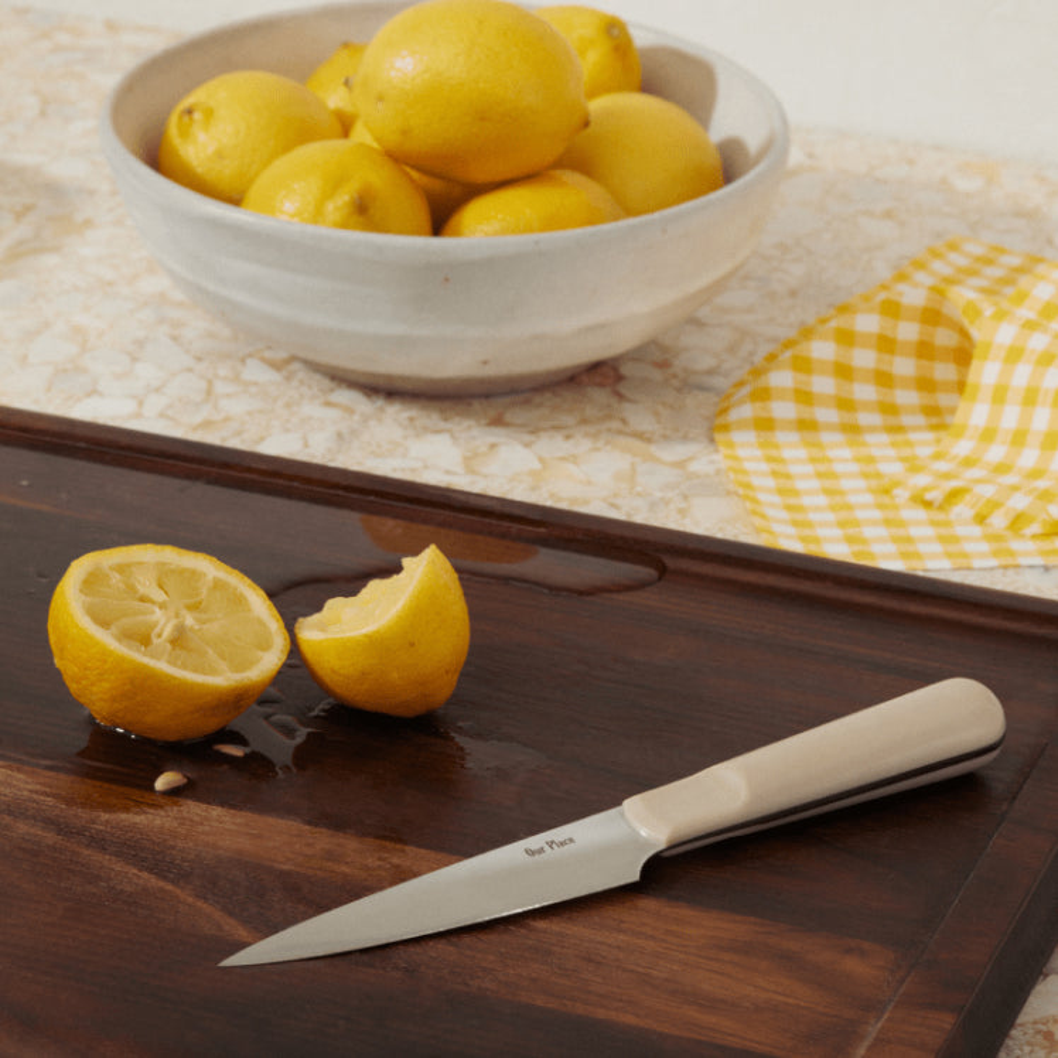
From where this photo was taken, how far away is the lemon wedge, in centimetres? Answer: about 54.0cm
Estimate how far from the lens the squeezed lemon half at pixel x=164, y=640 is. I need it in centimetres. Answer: about 54.0cm
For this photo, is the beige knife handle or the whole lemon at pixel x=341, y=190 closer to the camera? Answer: the beige knife handle
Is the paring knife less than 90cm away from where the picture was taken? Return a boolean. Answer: true
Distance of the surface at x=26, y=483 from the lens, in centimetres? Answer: about 64.9cm
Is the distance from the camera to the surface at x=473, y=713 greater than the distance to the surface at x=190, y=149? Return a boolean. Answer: false
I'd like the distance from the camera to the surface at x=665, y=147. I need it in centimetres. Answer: about 70.6cm
